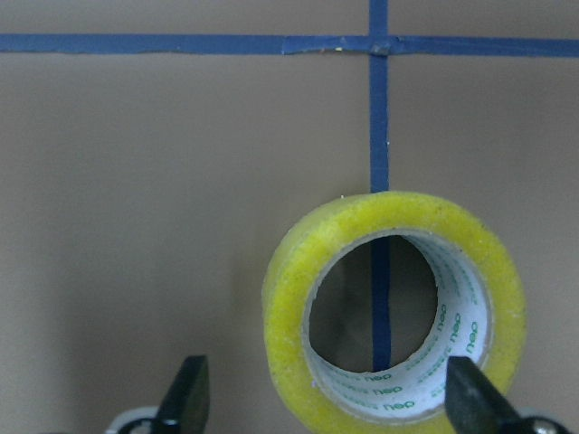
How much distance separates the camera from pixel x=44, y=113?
Maybe 19.8 cm.
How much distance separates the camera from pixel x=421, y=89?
Maybe 21.5 cm.
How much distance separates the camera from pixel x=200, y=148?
Maybe 20.5 cm.
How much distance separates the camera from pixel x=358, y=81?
Maybe 21.2 cm.
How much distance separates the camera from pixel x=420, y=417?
Maybe 17.7 cm.
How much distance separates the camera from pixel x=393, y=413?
Maybe 17.9 cm.
